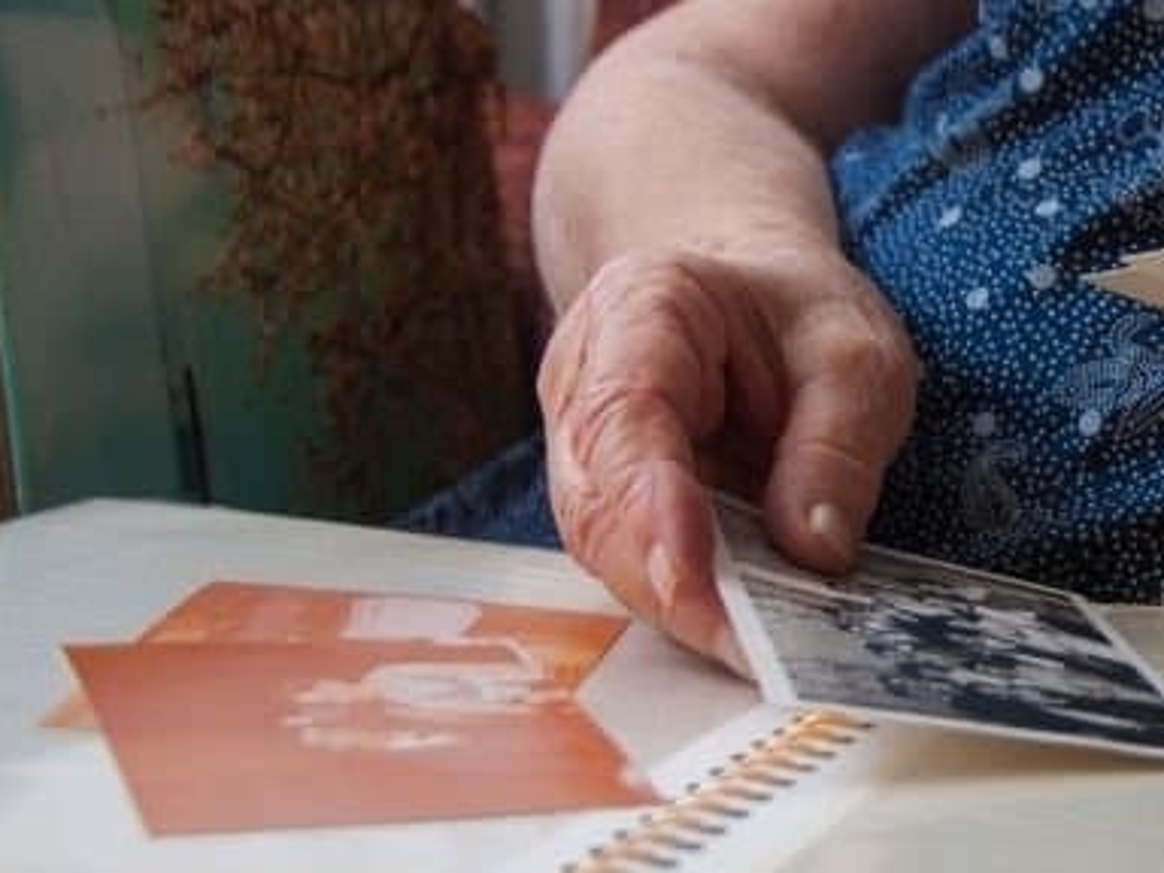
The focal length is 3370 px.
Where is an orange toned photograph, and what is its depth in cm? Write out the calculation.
Pixel: (344, 732)
Endpoints: (95, 713), (622, 756)
Size in pixels = √((622 - 95)² + (756 - 713)²) = 529 px
Physical size ≈ 8.2 cm
Depth = focal length · physical size / size in pixels = 3370 · 8.2 / 529 = 52.2 cm
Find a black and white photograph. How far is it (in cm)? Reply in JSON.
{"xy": [944, 647], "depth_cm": 56.7}
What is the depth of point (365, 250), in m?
0.809
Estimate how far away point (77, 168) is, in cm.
69.9
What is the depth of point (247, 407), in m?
0.767
